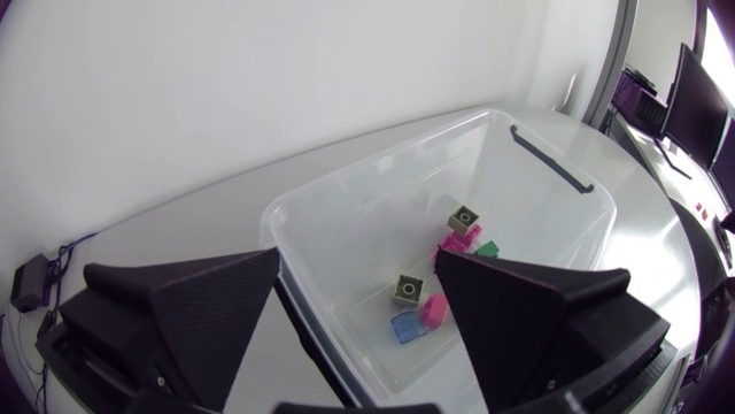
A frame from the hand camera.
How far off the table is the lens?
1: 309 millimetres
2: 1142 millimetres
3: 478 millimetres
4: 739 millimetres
1
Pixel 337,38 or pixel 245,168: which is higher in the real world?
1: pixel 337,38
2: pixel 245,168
1
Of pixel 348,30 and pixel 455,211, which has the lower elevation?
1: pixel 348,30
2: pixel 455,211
2
